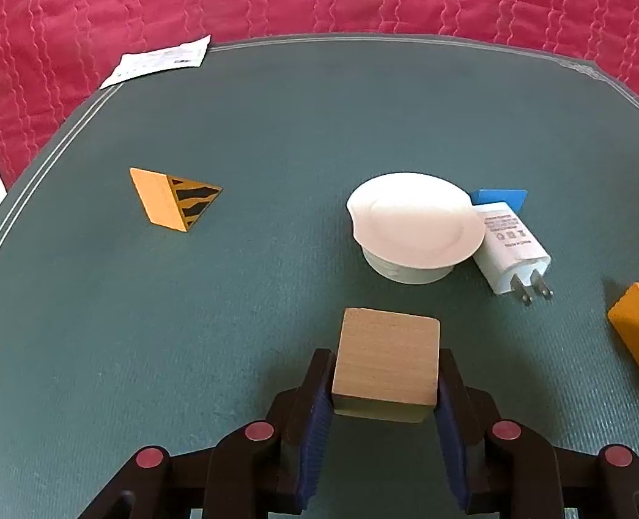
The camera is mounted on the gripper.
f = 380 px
The point at (195, 263) or the point at (341, 68): which one is farther away from the camera? Answer in JSON. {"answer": "point at (341, 68)"}
Where along the depth axis is the point at (220, 216), counting from the camera in cm? Roughly is fine. Answer in JSON. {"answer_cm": 21}
Find the distance between the point at (564, 340) and the point at (304, 187). I need it in cm. Roughly is fine. Answer in JSON. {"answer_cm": 17}
which of the point at (564, 340) and the point at (202, 464) does the camera see from farther away
Answer in JSON. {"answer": "point at (564, 340)"}
Which lies at a shorter distance from the camera: the point at (304, 187) or the point at (381, 361)? Answer in JSON. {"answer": "point at (381, 361)"}
Give an estimate of the distance between the point at (381, 361) and the point at (341, 68). I need it in cm. Roughly is fine. Answer in JSON. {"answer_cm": 36}
